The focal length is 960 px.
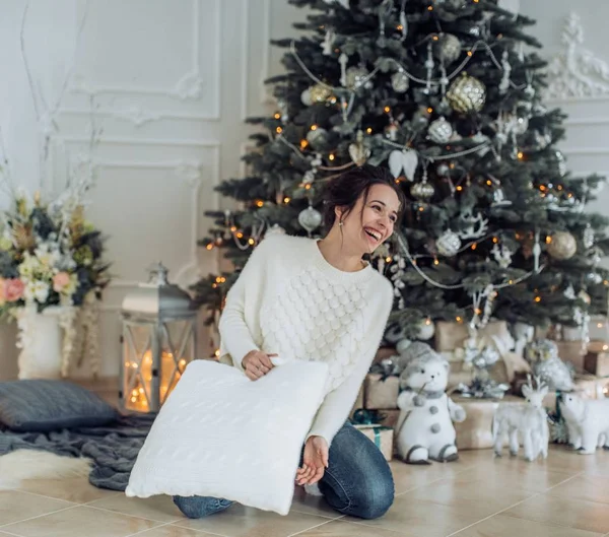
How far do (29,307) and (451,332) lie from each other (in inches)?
68.4

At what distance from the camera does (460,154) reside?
3.49m

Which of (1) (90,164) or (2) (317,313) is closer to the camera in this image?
(2) (317,313)

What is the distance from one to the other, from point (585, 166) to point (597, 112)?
0.25m

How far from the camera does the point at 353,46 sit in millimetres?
3498

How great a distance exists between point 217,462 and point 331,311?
0.60 m

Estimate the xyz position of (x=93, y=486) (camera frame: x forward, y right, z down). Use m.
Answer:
(2.65, -0.58, 0.61)

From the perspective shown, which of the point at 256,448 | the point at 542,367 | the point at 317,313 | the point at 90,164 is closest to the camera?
the point at 256,448

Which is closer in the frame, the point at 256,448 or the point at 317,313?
the point at 256,448

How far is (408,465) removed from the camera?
3061mm

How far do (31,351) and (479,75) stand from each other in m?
2.15

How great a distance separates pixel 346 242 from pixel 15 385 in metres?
1.56

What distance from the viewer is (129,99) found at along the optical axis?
441 centimetres

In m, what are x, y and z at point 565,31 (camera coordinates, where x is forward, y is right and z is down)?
(4.35, 1.19, -1.08)

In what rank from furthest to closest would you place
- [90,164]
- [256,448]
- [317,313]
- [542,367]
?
[90,164], [542,367], [317,313], [256,448]

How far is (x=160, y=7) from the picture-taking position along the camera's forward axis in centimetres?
443

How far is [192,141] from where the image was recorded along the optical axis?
177 inches

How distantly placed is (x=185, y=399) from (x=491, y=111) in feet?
6.38

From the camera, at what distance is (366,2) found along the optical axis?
3.57 metres

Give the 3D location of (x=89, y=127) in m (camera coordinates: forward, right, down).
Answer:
(4.38, -0.98, -0.65)

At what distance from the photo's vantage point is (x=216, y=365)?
2312 millimetres

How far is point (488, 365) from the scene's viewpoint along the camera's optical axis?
356 cm
